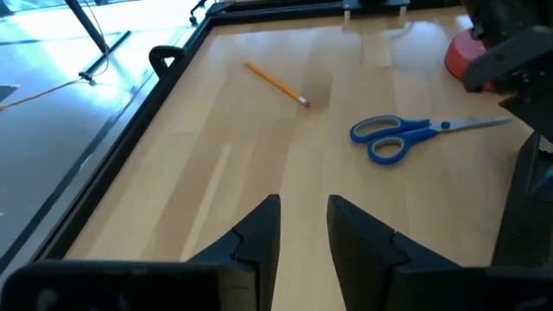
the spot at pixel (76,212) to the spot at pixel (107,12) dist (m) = 3.713
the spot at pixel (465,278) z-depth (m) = 0.039
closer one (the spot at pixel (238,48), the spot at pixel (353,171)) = spot at pixel (353,171)
